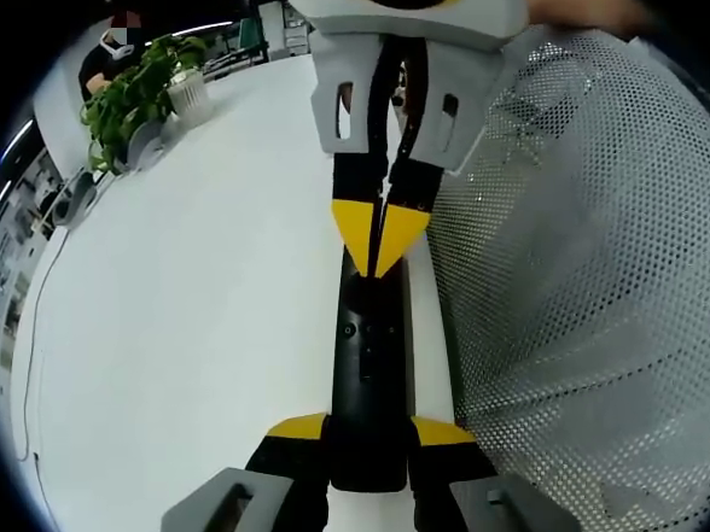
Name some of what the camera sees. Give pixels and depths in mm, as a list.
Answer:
- white desk [179, 317]: 163 mm
- black remote control [367, 378]: 123 mm

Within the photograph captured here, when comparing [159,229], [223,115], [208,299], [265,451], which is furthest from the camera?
[223,115]

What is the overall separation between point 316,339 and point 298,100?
0.45 meters

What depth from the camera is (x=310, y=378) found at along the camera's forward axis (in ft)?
0.44

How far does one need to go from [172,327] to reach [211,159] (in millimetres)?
251

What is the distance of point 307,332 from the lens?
15.2 centimetres

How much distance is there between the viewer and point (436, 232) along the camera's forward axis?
0.20 meters

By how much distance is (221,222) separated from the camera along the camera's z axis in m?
0.22

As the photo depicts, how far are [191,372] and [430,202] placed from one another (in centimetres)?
18.2

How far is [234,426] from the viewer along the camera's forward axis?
0.12 metres

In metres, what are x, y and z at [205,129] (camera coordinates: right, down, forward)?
(-0.299, -0.278, 0.392)

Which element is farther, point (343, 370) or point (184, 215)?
point (184, 215)

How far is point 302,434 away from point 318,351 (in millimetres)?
66

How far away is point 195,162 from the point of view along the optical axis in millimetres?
307

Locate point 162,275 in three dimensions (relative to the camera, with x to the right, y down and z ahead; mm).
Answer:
(-180, 4, 188)

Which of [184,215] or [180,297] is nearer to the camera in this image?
[180,297]

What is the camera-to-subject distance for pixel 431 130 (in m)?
0.10

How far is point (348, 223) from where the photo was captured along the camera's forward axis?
12.7 cm
